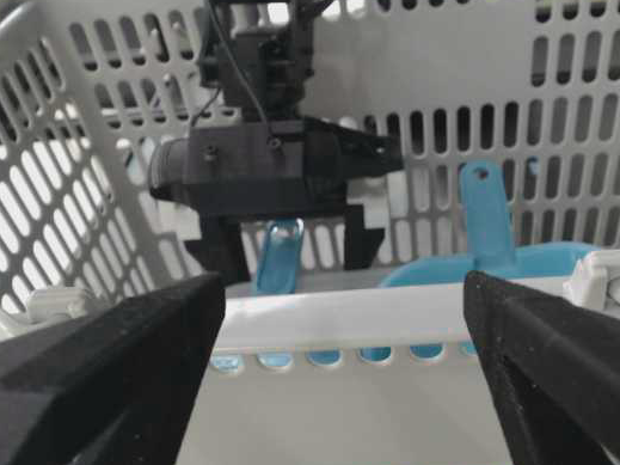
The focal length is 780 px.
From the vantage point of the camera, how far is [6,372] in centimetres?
9.2

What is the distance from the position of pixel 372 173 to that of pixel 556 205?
175 millimetres

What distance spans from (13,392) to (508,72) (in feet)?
1.378

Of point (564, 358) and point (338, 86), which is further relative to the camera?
point (338, 86)

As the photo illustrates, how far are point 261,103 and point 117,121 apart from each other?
18.9cm

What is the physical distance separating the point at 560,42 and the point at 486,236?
140 millimetres

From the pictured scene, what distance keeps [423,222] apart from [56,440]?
17.78 inches

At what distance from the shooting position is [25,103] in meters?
0.440

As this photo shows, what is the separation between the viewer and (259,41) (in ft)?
1.179

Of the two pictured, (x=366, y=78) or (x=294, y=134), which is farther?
(x=366, y=78)

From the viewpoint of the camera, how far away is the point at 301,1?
1.235 feet

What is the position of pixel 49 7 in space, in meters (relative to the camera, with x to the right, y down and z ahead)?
(-0.151, -0.131, 0.460)

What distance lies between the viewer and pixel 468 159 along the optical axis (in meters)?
0.494

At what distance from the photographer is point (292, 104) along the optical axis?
38.0 centimetres

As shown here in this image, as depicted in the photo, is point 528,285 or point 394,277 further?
point 394,277

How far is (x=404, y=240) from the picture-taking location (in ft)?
1.729

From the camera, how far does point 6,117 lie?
1.385 feet

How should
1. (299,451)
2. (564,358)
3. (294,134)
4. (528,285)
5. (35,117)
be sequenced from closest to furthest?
(564,358), (528,285), (299,451), (294,134), (35,117)

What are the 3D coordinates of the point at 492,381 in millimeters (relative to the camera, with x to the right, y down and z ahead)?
(34, 28, 144)

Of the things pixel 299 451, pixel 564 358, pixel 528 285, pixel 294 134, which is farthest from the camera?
pixel 294 134

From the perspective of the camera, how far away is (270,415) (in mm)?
259

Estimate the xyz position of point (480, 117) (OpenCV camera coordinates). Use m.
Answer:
(0.106, -0.071, 0.481)

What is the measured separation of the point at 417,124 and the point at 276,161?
0.626 feet
